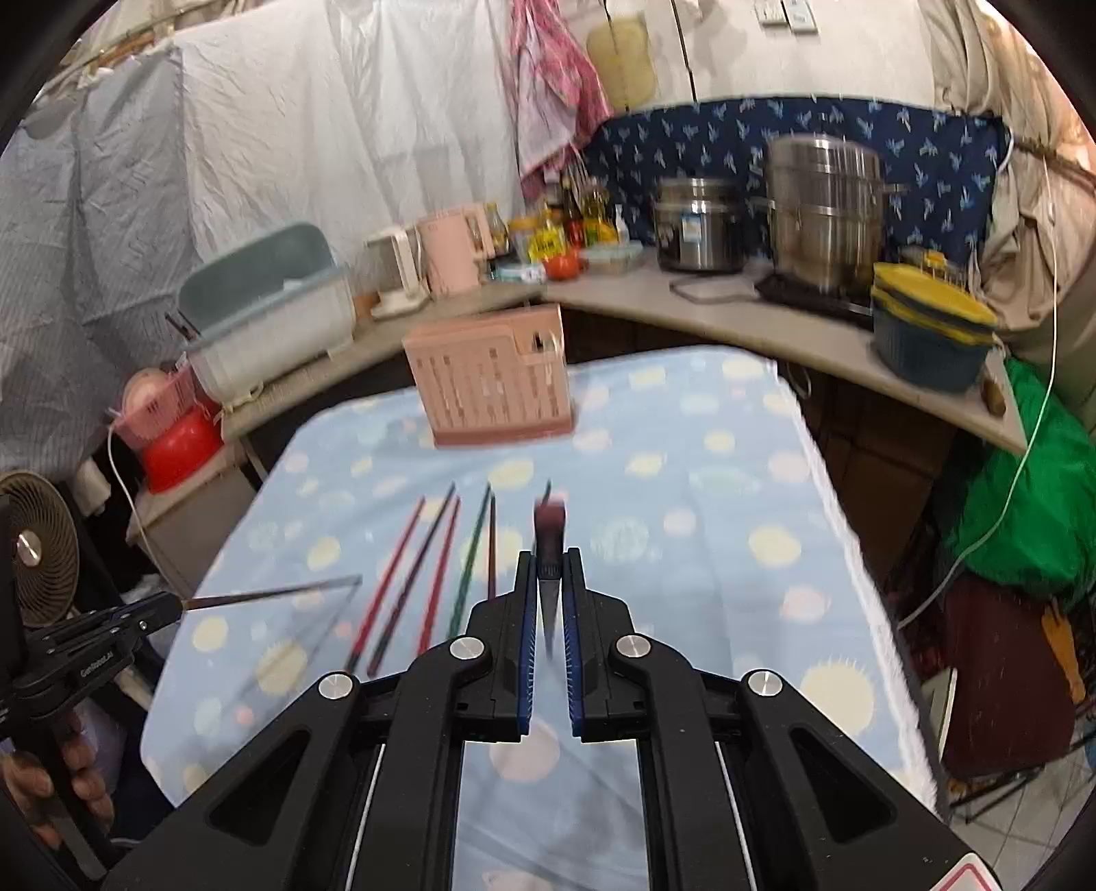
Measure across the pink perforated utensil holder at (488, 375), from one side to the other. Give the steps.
Actual span ≈ 15.8 cm
Opposite edges: (480, 317), (498, 442)
Apparent span = sqrt((498 - 480)^2 + (442 - 317)^2) = 126 px
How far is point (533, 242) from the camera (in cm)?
115.4
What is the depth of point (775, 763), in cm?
4.3
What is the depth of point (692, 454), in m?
0.437
